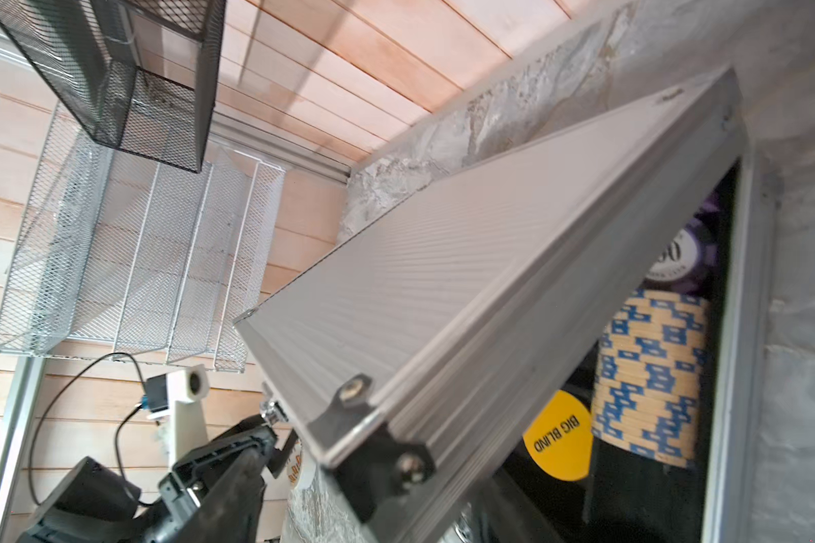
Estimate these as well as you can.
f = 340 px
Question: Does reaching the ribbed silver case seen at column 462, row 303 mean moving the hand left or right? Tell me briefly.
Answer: The answer is right.

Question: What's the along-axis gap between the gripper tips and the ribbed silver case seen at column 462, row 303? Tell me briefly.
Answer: Approximately 0.4 inches.

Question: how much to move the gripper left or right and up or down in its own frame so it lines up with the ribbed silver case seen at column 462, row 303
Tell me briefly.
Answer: Shift 0.9 inches right and 1.8 inches up.

